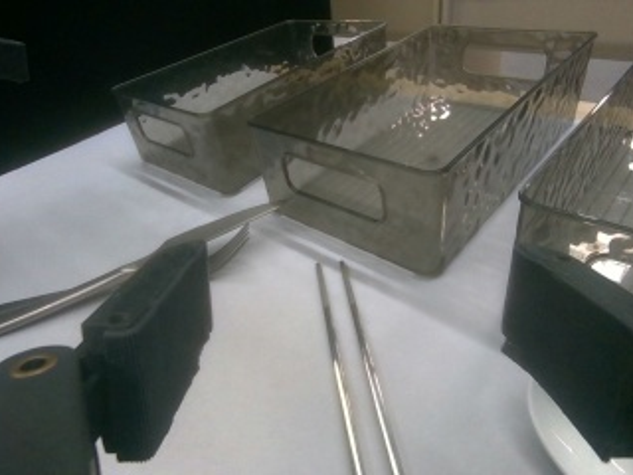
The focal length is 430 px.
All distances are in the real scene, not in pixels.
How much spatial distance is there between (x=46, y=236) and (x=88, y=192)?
6.7cm

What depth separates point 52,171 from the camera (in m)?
0.464

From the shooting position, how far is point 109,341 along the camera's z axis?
61 mm

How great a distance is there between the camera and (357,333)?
23.9cm

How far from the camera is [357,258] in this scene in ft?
0.947

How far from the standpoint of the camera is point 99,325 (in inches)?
2.51

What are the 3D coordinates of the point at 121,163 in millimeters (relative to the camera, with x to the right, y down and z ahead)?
(-207, -79, 456)

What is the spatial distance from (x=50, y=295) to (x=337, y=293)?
19.5cm

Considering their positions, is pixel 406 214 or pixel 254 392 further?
pixel 406 214

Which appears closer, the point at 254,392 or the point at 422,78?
the point at 254,392

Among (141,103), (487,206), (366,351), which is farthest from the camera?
(141,103)

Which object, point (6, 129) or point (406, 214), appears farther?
point (6, 129)

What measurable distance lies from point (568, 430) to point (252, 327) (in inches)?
6.46

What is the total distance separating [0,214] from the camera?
0.404 metres

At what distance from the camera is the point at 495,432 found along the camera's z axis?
0.187 m

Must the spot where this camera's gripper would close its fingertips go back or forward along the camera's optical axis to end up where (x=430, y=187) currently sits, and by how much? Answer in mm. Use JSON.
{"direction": "forward", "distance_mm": 110}

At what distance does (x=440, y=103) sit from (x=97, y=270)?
0.367 m

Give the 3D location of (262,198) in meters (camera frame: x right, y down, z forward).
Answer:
(-0.046, -0.033, 0.365)

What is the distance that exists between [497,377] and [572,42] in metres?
0.310

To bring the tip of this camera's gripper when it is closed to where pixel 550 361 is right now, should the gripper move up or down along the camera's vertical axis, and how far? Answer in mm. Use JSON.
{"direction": "down", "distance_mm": 17}

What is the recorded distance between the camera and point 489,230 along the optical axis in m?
0.292

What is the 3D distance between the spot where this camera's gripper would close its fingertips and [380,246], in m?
0.166

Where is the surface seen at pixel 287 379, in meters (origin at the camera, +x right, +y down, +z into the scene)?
(-0.015, 0.073, 0.223)

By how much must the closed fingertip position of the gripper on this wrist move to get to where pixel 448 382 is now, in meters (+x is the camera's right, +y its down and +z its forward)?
(0.055, 0.064, 0.096)

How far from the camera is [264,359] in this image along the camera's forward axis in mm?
235

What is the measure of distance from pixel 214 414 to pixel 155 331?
163 millimetres

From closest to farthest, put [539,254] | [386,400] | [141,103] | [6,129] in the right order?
[539,254] → [386,400] → [141,103] → [6,129]
